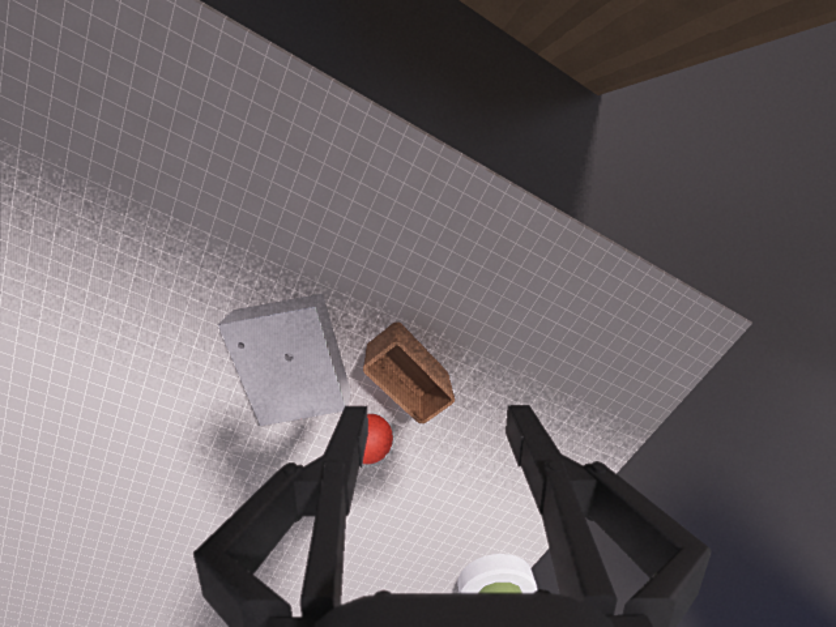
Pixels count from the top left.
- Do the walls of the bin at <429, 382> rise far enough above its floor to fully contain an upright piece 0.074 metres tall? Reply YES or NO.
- NO
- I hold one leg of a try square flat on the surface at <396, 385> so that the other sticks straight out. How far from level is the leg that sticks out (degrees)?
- 1 degree
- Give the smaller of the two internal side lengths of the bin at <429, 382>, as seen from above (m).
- 0.032 metres
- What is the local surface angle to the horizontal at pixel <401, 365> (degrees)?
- 0 degrees
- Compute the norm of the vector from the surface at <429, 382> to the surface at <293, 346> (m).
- 0.121 metres
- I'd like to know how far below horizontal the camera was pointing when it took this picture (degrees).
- 67 degrees
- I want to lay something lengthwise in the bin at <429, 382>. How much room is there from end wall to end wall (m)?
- 0.068 metres
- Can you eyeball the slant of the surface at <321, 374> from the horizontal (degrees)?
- 0 degrees
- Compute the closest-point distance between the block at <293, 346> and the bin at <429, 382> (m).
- 0.023 metres
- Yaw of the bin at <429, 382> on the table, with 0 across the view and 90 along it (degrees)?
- 50 degrees
